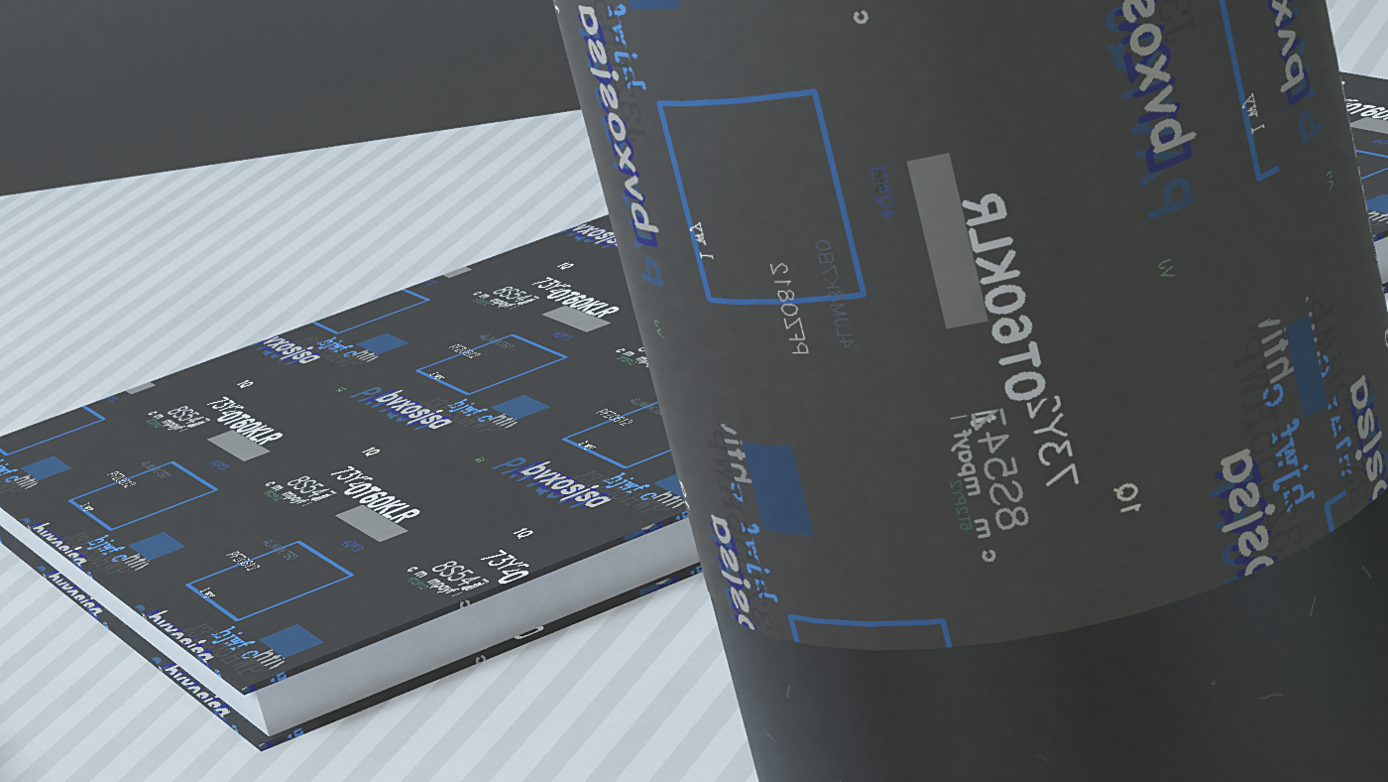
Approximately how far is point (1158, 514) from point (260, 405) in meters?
0.286

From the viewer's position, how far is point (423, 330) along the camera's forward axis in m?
0.638

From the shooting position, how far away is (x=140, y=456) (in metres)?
0.608

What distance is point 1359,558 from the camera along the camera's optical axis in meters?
0.372

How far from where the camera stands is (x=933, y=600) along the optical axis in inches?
14.30

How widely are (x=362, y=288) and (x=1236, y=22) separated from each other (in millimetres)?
377

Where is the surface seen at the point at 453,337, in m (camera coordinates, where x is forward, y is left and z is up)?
(0.629, 0.040, 0.009)

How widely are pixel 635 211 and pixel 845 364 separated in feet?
0.094

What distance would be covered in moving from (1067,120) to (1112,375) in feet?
0.083

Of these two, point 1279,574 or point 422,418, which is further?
point 422,418

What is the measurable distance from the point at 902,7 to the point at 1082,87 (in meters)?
0.019

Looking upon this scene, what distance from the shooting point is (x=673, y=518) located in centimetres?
51.6

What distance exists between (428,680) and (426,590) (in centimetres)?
1.4

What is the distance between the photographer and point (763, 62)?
0.349m

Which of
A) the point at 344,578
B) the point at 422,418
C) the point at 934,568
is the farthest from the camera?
the point at 422,418

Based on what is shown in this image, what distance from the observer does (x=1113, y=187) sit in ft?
1.147

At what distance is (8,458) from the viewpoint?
62.6cm

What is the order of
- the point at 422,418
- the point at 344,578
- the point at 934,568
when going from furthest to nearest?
the point at 422,418, the point at 344,578, the point at 934,568

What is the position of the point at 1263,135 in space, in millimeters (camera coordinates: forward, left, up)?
(358, -54, 24)

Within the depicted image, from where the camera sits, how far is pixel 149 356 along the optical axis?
704mm

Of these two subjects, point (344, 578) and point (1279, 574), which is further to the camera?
point (344, 578)

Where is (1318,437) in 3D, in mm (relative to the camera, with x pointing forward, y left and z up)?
(366, -61, -5)
